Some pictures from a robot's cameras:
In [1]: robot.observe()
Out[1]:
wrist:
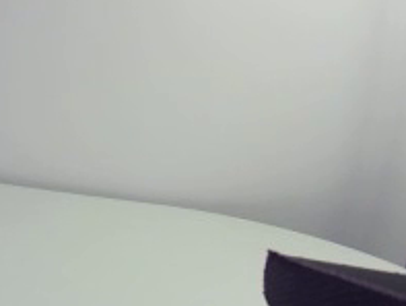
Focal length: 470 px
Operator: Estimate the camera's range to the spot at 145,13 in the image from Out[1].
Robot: ~752 millimeters
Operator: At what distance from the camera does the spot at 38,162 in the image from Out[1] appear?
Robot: ~773 millimeters
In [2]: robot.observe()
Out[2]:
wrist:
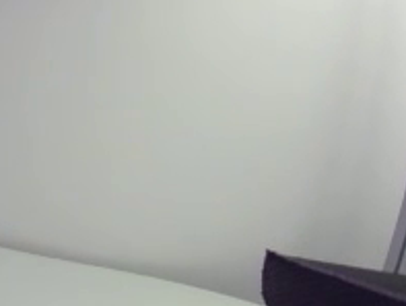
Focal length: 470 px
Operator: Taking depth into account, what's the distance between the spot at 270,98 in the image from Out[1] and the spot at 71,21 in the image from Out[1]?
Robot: ~371 millimeters
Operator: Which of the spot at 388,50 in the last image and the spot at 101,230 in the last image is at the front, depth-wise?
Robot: The spot at 101,230 in the last image
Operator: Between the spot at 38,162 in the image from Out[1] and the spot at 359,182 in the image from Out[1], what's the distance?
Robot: ~618 millimeters
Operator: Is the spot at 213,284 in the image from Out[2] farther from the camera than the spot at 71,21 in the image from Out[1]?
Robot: Yep
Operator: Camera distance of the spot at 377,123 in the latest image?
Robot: ~935 millimeters
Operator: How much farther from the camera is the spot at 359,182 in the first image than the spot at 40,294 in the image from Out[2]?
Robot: 316 millimeters
